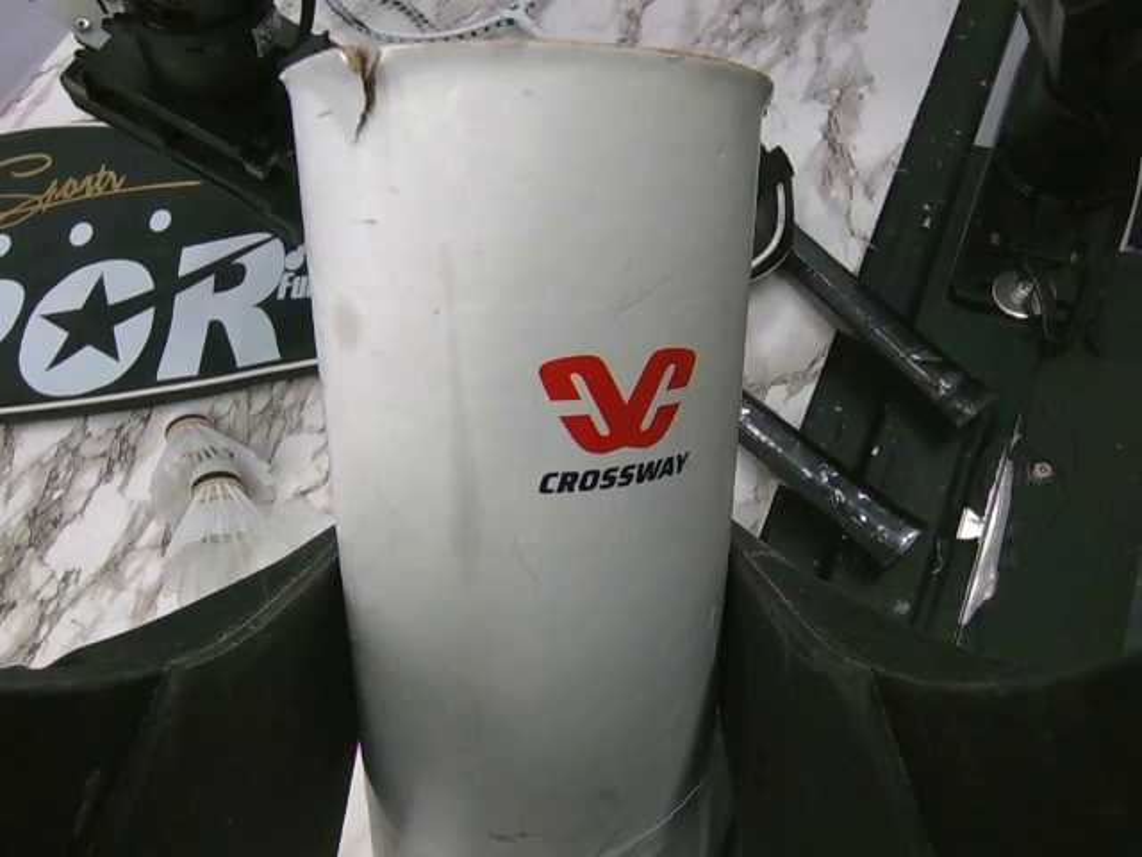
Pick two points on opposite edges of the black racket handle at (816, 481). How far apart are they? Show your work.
Actual span ~ 2.3 cm
Edges: (803, 498), (833, 461)
Apparent span = sqrt((833 - 803)**2 + (498 - 461)**2) = 48 px
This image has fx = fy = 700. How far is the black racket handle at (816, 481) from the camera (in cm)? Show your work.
Depth = focal length * actual span / apparent span = 700 * 2.3 / 48 = 33.5 cm
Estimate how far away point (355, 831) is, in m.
0.327
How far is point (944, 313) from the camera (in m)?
0.374
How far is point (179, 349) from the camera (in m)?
0.438
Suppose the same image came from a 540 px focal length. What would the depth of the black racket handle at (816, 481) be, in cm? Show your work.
Depth = focal length * actual span / apparent span = 540 * 2.3 / 48 = 25.9 cm
